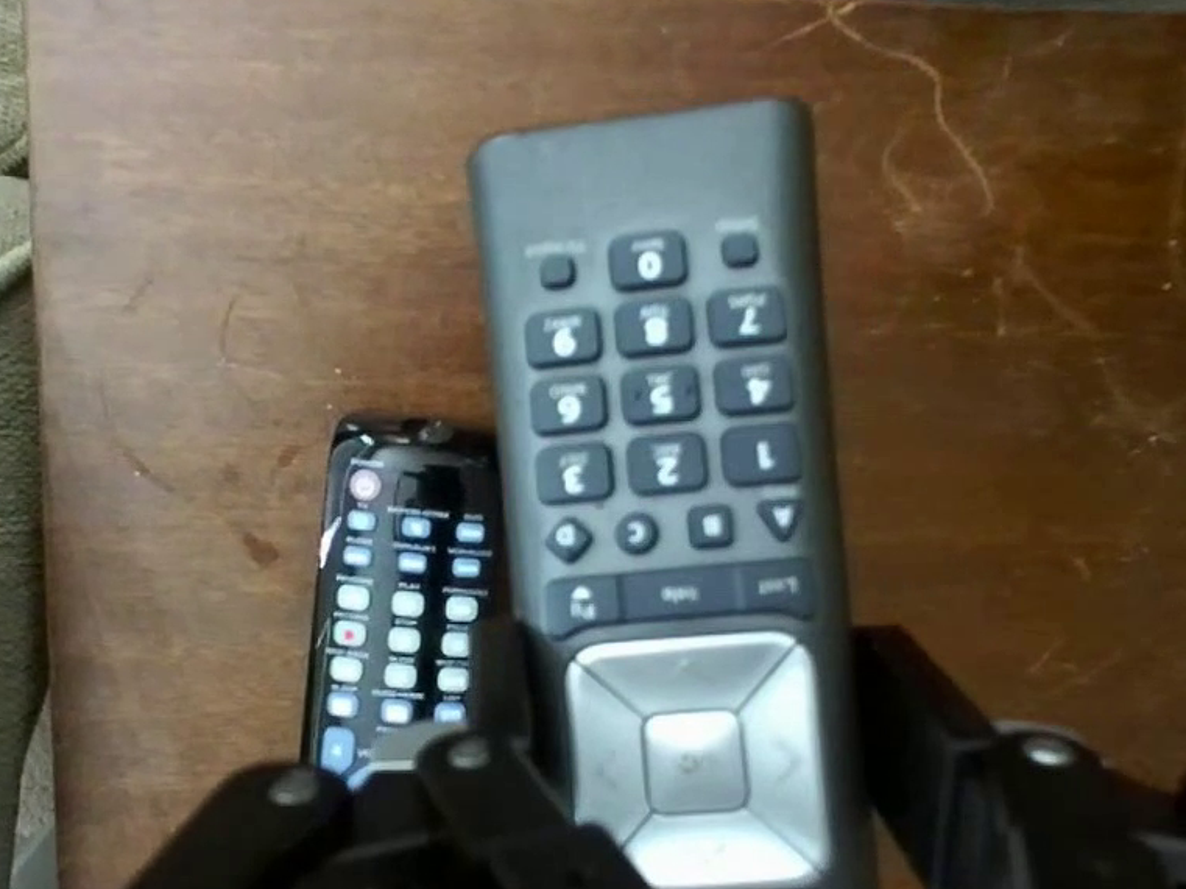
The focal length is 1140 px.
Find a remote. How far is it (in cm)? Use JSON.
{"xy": [647, 216], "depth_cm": 16.0}
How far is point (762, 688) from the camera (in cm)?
15.7
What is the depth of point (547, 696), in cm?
16.1
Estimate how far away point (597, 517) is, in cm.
16.1
